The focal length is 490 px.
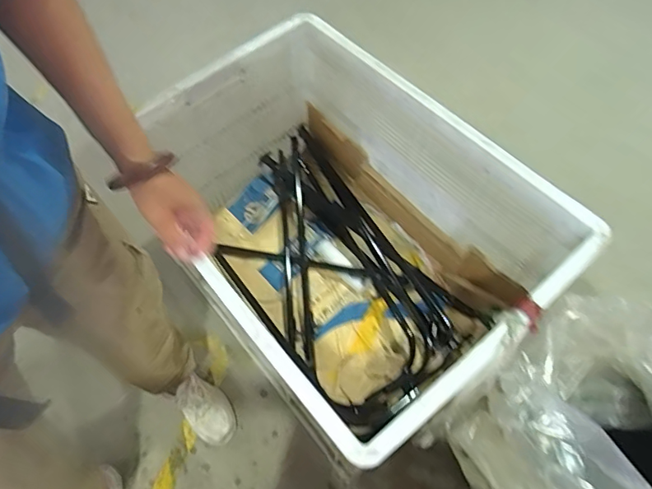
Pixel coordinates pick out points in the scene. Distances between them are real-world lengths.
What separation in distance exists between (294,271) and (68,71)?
95.0cm

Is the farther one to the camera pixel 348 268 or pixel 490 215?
pixel 348 268

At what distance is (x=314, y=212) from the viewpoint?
4.643 feet

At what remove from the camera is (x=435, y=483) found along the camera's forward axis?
3.832ft

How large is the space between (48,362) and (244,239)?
2.000 feet

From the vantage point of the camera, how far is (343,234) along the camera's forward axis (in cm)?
138.0

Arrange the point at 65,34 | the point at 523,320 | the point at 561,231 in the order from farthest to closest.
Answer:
1. the point at 561,231
2. the point at 523,320
3. the point at 65,34

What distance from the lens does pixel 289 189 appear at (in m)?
1.432

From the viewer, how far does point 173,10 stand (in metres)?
2.178

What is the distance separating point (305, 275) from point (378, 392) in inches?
13.92

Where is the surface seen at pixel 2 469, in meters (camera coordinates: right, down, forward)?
(-0.401, 0.279, 0.599)

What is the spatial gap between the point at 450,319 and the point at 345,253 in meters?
0.319

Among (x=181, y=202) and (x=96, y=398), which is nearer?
(x=181, y=202)

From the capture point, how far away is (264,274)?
134.9 cm

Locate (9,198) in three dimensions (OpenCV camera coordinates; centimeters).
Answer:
(-28.0, -4.0, 41.6)

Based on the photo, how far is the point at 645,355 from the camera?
90.5 centimetres

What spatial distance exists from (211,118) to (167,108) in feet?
0.446

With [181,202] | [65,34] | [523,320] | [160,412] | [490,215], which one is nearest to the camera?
[65,34]

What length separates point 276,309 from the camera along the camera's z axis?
1304mm

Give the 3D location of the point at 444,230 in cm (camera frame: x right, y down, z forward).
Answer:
(28.4, -3.7, 122.2)

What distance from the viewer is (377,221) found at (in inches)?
53.97

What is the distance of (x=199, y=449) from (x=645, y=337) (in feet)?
3.119

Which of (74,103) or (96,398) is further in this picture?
(96,398)
